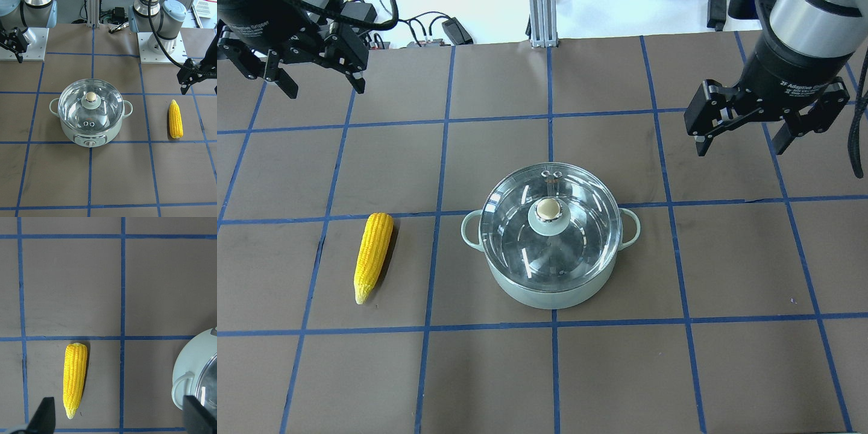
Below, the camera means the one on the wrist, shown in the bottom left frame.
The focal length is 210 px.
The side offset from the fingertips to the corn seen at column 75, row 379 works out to 7 cm left.
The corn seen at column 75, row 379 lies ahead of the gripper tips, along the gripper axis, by 31 cm.
